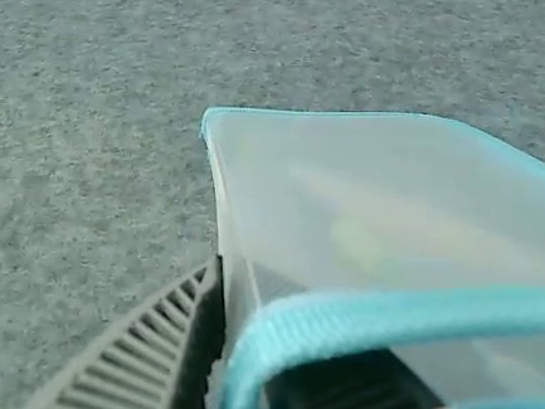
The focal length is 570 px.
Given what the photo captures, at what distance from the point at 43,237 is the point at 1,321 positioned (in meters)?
0.04

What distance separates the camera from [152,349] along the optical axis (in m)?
0.10

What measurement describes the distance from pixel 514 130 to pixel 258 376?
8.84 inches

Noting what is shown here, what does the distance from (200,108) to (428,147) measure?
0.12 metres

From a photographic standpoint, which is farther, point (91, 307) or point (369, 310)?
point (91, 307)

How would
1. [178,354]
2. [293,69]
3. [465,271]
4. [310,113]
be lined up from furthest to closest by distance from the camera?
[293,69]
[310,113]
[465,271]
[178,354]

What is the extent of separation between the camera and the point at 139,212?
250 mm

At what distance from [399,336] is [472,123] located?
206 mm

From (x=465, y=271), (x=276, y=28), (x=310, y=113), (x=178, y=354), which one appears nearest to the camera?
(x=178, y=354)

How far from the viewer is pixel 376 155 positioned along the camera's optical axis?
0.804 ft

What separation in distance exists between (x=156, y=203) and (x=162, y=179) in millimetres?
14

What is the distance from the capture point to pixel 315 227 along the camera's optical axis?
20.8 centimetres

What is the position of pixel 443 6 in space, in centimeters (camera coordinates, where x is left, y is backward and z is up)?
(-10.8, -35.1, 12.5)

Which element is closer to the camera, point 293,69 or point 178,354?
point 178,354

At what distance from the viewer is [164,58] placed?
32.3 centimetres

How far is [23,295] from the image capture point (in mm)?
225

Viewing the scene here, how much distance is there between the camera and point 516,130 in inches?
10.88

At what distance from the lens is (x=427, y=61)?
316 millimetres

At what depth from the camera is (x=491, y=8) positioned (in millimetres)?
348

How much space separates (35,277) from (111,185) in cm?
5.3

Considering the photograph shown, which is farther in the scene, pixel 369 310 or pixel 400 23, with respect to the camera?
pixel 400 23

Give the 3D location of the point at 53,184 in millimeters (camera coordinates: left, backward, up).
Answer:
(100, -262, 9)

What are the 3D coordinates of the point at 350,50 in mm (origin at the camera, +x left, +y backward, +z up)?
(-45, -324, 89)
